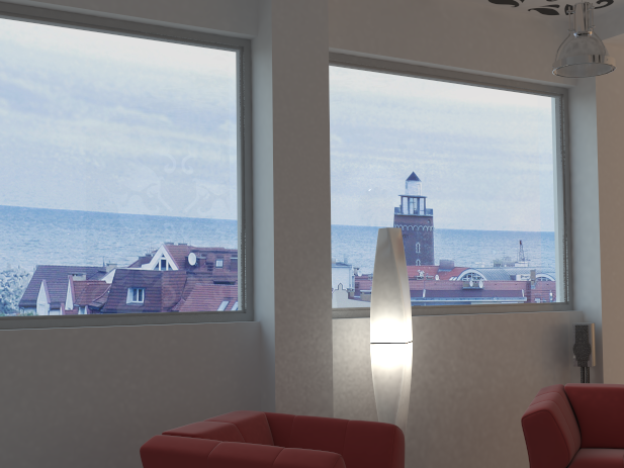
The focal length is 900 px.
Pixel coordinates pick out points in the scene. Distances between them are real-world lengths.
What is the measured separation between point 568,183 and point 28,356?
14.2 ft

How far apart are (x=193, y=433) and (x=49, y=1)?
2.57m

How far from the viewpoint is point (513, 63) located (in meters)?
6.75

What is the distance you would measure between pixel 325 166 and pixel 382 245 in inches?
24.3

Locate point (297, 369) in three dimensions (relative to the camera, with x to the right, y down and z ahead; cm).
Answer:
(-8, 83, 549)

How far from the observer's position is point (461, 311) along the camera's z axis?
21.3 feet

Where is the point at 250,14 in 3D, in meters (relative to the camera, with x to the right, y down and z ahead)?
(-0.38, -1.38, 5.71)

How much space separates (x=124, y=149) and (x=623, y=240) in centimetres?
392

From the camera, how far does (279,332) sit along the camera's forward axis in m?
5.45

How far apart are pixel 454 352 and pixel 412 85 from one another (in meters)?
1.94

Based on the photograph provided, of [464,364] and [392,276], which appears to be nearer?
[392,276]

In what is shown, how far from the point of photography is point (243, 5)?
18.7ft

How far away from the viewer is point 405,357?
5.52m

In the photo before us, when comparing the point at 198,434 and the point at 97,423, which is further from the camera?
the point at 97,423

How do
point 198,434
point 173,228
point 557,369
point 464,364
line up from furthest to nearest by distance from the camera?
1. point 557,369
2. point 464,364
3. point 173,228
4. point 198,434

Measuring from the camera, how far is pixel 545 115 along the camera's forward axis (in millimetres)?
7057

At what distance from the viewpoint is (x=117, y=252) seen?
535cm

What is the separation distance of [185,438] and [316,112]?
2377 mm

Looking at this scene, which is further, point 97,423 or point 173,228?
point 173,228

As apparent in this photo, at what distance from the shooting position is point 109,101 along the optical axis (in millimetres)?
5384

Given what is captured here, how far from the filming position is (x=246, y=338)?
556 cm

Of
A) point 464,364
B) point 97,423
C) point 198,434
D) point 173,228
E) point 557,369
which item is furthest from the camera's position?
point 557,369

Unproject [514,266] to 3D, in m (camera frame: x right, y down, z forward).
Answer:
(1.56, 0.25, 6.80)
